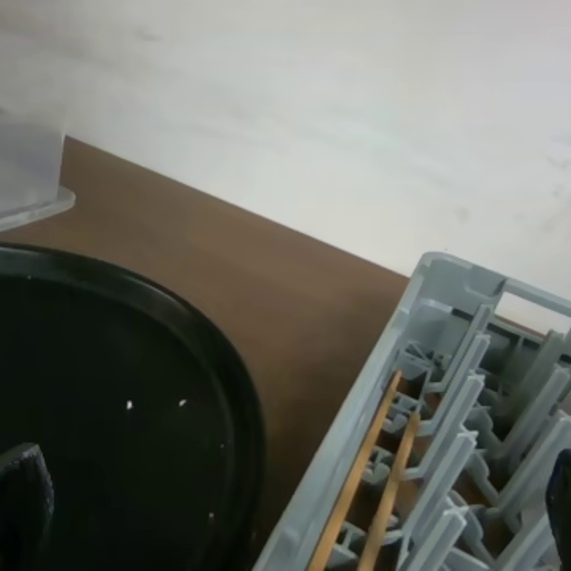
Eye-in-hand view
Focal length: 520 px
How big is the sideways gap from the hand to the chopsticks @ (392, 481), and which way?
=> Right 59mm
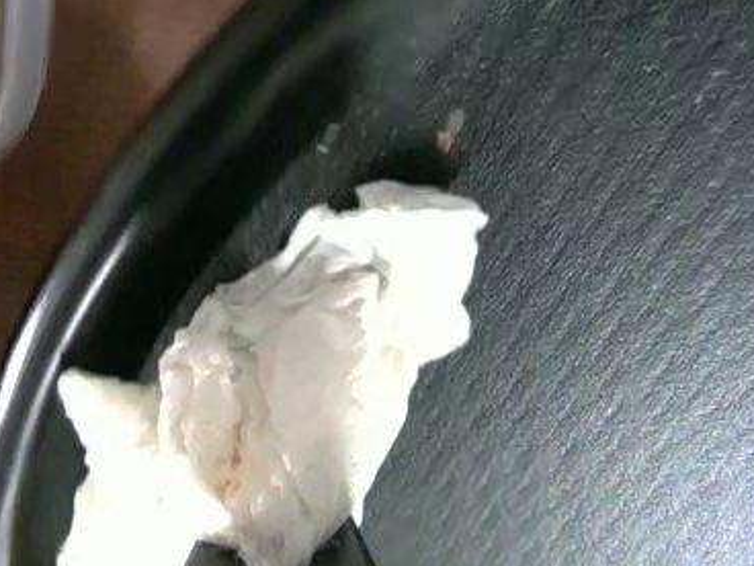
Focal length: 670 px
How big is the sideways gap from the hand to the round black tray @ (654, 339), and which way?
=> Right 53mm
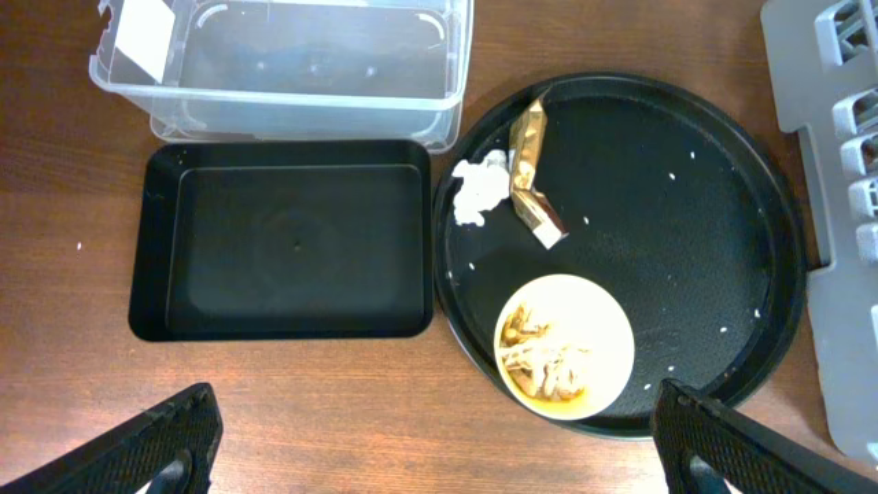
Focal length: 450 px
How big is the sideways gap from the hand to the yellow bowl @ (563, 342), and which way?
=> Right 115mm
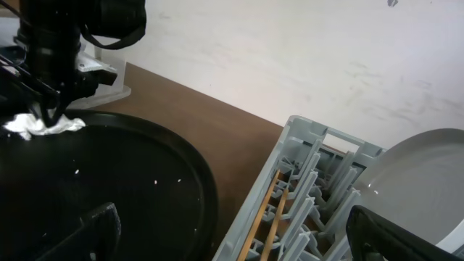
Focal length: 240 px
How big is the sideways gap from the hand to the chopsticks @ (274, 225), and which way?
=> Right 56mm
